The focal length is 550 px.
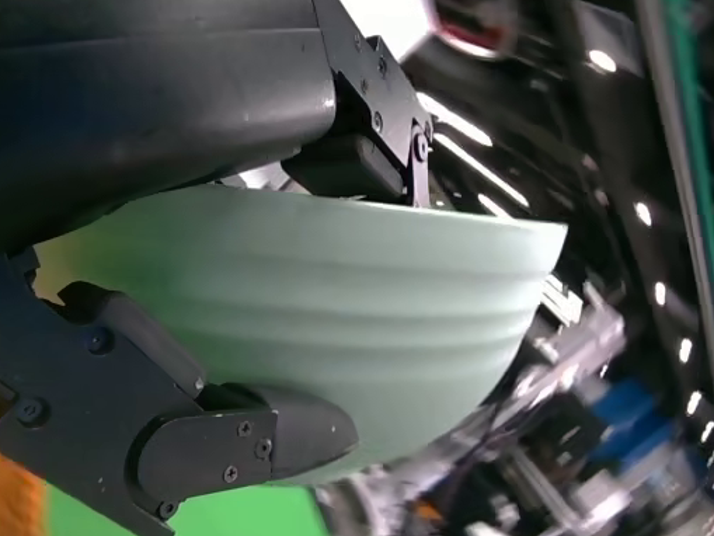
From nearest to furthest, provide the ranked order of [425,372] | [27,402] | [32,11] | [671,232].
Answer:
[32,11] → [27,402] → [425,372] → [671,232]

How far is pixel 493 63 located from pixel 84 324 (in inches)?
200.93

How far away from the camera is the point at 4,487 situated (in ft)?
1.09

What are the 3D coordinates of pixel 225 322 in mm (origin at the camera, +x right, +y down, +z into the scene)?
(-33, 14, 137)

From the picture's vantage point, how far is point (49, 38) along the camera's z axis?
65 mm

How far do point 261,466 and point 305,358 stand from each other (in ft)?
0.10

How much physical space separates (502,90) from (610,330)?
3.15m

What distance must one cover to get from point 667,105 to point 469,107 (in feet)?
6.16

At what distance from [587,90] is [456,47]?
126.9 cm

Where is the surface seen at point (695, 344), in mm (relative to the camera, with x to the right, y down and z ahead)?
(3048, 690, 4952)

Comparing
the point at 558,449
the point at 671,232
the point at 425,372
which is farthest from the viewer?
the point at 671,232

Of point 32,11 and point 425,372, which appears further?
point 425,372

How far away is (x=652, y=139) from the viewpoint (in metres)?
4.05

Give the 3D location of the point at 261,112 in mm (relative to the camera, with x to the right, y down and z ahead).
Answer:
(-15, -25, 89)

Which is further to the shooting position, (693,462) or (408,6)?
(693,462)

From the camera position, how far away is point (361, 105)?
0.14m

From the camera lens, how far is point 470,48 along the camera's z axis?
15.824 ft

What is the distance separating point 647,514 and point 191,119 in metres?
5.63

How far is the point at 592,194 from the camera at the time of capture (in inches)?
189.12

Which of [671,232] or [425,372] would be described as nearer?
[425,372]

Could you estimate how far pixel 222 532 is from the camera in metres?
0.58

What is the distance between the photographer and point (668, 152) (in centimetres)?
401.7

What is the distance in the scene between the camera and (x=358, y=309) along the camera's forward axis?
5.51 inches
